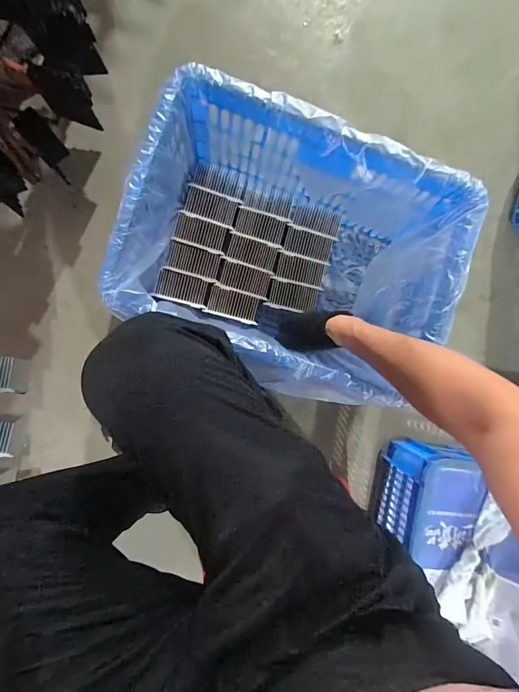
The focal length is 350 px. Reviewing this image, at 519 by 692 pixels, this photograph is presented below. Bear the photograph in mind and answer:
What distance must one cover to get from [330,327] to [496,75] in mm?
765

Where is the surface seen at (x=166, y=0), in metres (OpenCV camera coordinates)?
(-0.202, -0.746, 0.756)

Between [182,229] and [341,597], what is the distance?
1.988 ft

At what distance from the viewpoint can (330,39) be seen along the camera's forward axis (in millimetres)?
791

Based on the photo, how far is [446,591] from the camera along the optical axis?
79.6 centimetres

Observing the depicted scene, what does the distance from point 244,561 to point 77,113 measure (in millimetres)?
716

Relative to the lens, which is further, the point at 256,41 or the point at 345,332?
the point at 256,41

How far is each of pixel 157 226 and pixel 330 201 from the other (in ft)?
1.098

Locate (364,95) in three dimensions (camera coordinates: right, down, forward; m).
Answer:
(0.247, -0.592, 0.827)

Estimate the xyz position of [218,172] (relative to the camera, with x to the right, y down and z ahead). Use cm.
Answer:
(-8.0, -33.7, 67.9)

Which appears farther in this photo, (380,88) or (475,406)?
(380,88)

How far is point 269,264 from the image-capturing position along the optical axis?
68.9 centimetres

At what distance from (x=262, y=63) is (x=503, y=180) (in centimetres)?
62.8

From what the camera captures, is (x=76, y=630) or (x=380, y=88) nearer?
(x=76, y=630)

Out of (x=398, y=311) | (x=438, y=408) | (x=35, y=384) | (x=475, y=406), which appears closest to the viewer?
(x=475, y=406)

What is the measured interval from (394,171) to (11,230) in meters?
0.720

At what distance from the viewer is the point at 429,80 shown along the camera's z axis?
2.629 feet

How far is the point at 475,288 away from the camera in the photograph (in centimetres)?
84.2

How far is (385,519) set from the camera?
2.442 ft

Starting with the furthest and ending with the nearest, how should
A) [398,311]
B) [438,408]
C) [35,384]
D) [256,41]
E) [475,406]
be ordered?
1. [256,41]
2. [35,384]
3. [398,311]
4. [438,408]
5. [475,406]

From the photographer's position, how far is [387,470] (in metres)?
0.765

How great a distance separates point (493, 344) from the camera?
35.59 inches

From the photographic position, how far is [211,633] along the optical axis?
0.936 feet
